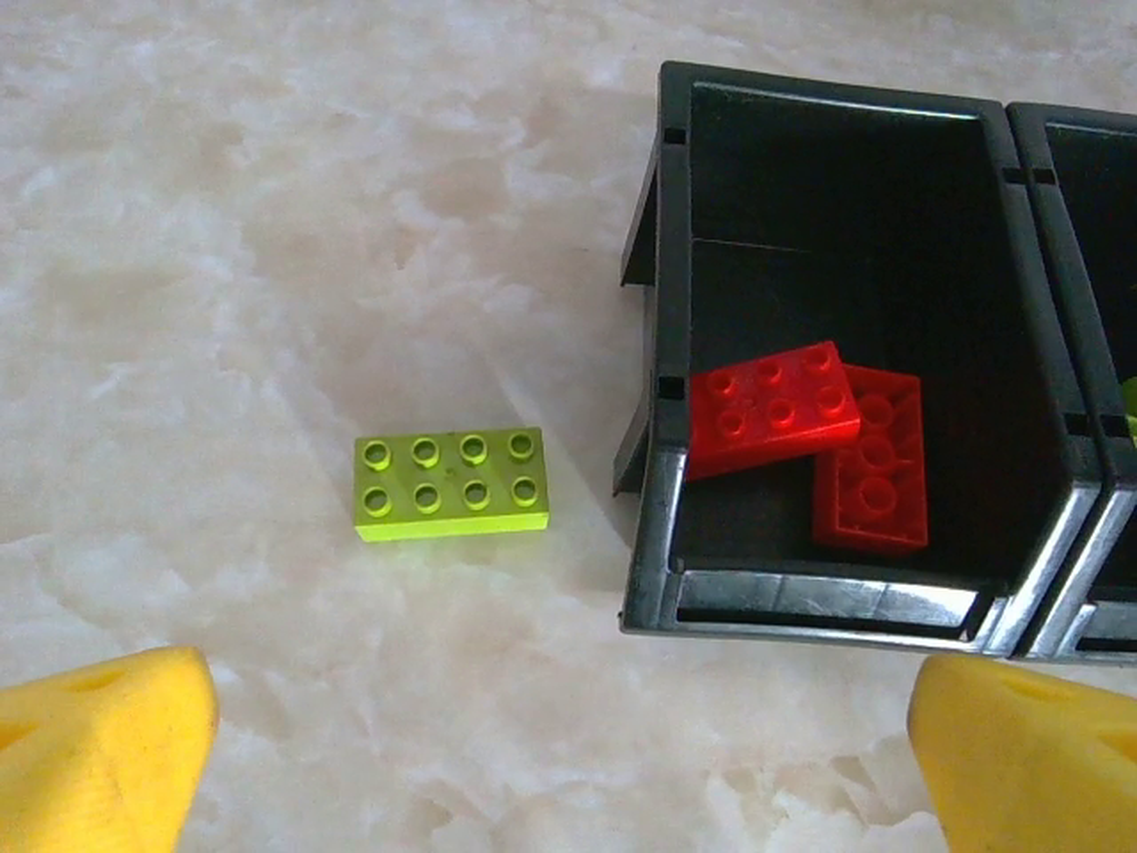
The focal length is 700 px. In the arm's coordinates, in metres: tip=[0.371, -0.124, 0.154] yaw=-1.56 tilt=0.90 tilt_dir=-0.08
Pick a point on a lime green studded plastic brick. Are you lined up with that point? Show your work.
Lime green studded plastic brick: at (448, 482)
Going straight down, the gripper lands at: (508, 729)
Gap right in the image ≈ -0.024 m
Gap up in the image ≈ 0.074 m
Image right, in the arm's axes = (cos(yaw), sin(yaw)) = (cos(-1.56), sin(-1.56)) = (0.011, -1.000)
Image up, in the arm's axes = (-sin(yaw), cos(yaw)) = (1.000, 0.011)
Move = gap right × image right + gap up × image up = -0.024 × (0.011, -1.000) + 0.074 × (1.000, 0.011) = (0.074, 0.025) m
New position = tip + move = (0.371, -0.124) + (0.074, 0.025) = (0.445, -0.099) m
Length of the move = √(0.074² + 0.025²) = 0.078 m
Lined up (within 0.02 m)? 0.078 ≥ 0.02, so no
